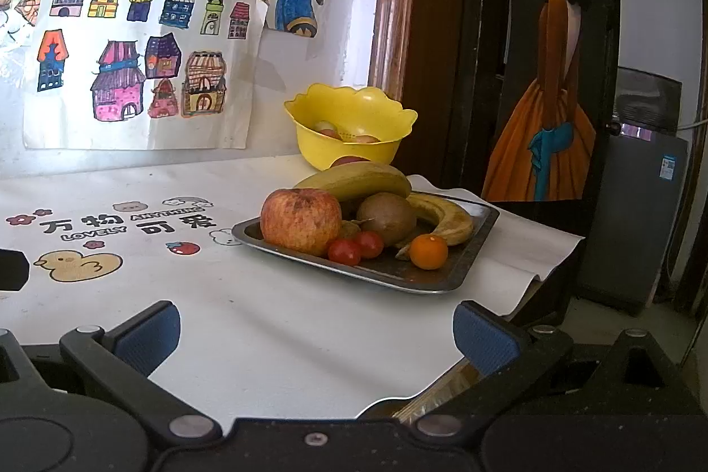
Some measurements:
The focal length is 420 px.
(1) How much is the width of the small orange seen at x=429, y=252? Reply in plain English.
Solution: Measured across, the small orange seen at x=429, y=252 comes to 3.5 cm.
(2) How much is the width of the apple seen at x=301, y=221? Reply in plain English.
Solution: Measured across, the apple seen at x=301, y=221 comes to 6.7 cm.
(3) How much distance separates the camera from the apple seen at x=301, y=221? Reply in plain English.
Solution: The camera depth at the apple seen at x=301, y=221 is 33.4 cm.
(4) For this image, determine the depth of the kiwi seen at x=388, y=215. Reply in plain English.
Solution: The camera is separated from the kiwi seen at x=388, y=215 by 37.7 cm.
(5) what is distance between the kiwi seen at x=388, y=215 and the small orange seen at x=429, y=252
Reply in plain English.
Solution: The vector from the kiwi seen at x=388, y=215 to the small orange seen at x=429, y=252 has a length of 5.4 cm.
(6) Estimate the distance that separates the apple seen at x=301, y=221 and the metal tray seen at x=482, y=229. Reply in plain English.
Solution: The real-world distance between the apple seen at x=301, y=221 and the metal tray seen at x=482, y=229 is approximately 20.7 cm.
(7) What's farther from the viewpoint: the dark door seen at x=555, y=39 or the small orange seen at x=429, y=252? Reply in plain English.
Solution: Ranking the dark door seen at x=555, y=39 and the small orange seen at x=429, y=252 by depth, the farther comes out as the dark door.
